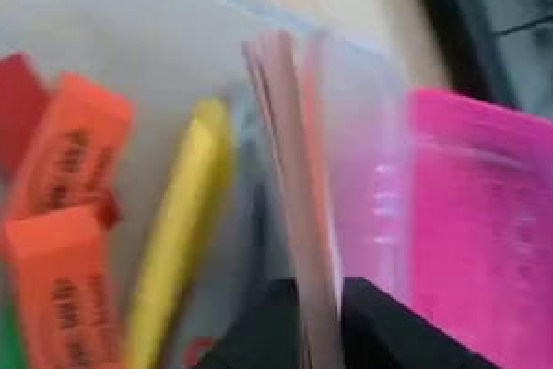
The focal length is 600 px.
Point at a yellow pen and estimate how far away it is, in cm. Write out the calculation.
Location: (174, 270)
Edges: (145, 256), (196, 272)
Apparent size = √((196 − 145)² + (272 − 256)²) = 53 px
Real size ≈ 1.5 cm
Depth = focal length × real size / apparent size = 600 × 1.5 / 53 = 17.0 cm
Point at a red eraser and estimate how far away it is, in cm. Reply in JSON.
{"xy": [6, 104], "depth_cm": 13.9}
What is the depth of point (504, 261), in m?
0.246
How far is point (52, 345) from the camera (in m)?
0.128
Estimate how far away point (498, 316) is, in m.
0.240
